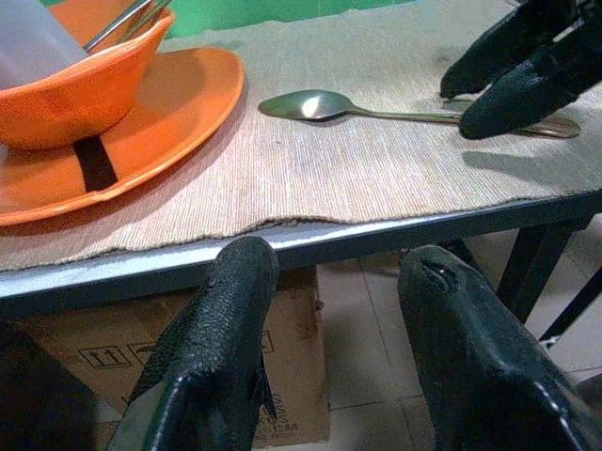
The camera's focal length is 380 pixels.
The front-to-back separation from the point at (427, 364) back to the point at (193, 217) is 4.4 in.
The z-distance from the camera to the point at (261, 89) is 11.5 in.
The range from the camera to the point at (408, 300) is 3.7 in.
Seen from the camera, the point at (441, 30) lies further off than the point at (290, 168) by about 4.7 in.
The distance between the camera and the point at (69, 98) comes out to 7.9 in.
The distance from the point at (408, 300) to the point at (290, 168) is 5.3 in.
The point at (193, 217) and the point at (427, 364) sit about 5.7 in from each other.
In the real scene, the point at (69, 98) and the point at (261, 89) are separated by 5.3 in, point to point.
